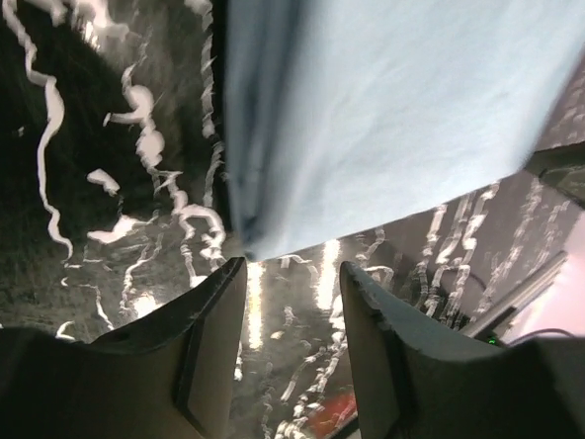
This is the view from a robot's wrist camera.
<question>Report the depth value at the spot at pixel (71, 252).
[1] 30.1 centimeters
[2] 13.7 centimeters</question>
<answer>2</answer>
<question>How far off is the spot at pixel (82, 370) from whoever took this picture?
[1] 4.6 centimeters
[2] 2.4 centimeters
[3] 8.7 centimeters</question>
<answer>1</answer>
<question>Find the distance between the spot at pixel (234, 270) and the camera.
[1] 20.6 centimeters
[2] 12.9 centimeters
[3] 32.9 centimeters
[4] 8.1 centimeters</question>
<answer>2</answer>
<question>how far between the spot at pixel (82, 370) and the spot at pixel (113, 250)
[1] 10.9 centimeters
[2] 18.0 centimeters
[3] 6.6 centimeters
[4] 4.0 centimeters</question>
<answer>1</answer>
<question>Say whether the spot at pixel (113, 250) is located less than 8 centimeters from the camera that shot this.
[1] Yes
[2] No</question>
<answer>2</answer>
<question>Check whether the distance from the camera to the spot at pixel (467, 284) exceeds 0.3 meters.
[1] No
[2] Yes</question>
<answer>2</answer>
